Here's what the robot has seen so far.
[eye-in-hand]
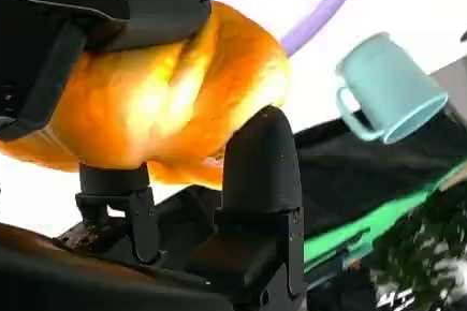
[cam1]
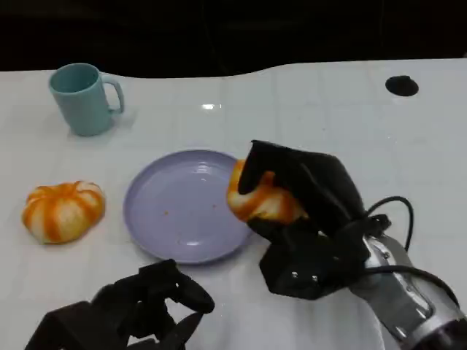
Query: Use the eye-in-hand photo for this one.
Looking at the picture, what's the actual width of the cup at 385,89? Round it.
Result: 4 inches
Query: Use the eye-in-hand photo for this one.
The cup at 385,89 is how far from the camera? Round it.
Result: 17 inches
